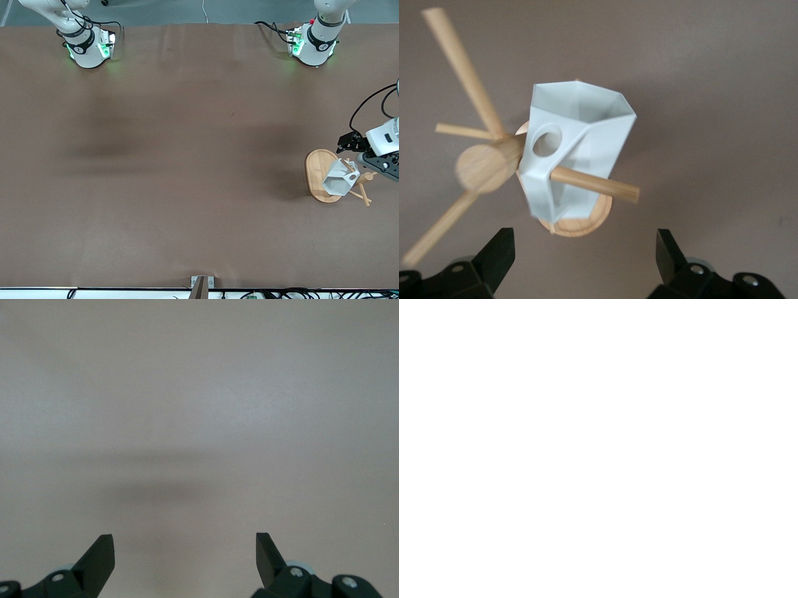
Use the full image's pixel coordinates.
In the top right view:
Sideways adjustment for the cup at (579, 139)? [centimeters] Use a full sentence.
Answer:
Measured sideways from the fingers, the position of the cup at (579, 139) is 0.3 centimeters left.
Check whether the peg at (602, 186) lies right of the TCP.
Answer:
yes
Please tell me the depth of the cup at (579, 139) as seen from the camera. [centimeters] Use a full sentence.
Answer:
Measured from the camera, the cup at (579, 139) is 15.3 centimeters away.
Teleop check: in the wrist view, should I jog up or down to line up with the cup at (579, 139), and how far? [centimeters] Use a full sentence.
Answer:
From the hand camera's perspective, the cup at (579, 139) is offset from the gripper centerline by 7.1 centimeters up.
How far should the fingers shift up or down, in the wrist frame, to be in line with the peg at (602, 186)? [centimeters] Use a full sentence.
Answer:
According to the wrist camera, the peg at (602, 186) sits relative to the claw's center line at 4.4 centimeters up.
